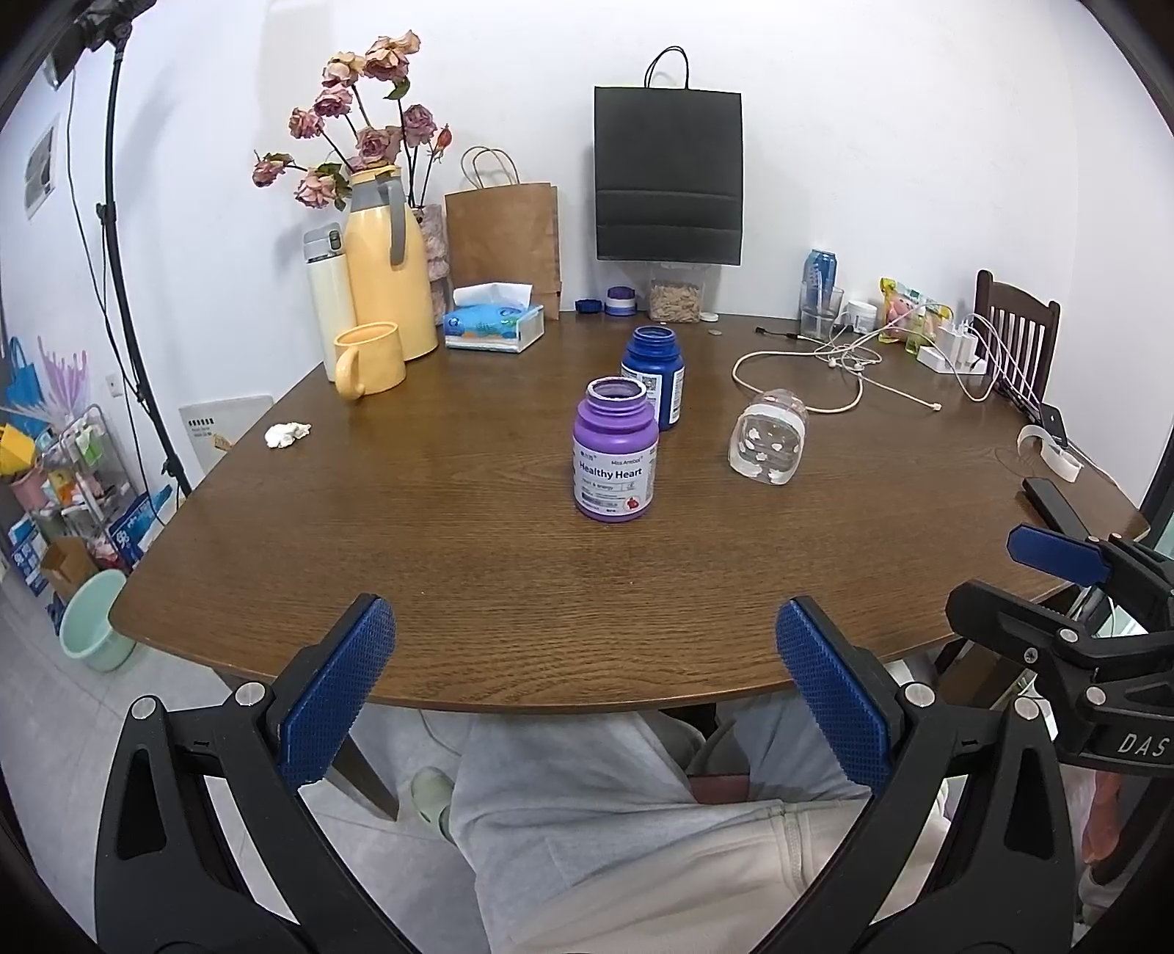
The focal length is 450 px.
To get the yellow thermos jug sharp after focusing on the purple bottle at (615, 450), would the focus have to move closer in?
no
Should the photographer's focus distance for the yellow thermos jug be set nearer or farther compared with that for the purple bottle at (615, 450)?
farther
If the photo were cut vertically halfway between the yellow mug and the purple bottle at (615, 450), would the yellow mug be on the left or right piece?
left
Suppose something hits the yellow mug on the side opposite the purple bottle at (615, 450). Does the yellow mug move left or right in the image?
right
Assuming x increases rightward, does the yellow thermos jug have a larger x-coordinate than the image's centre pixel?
no
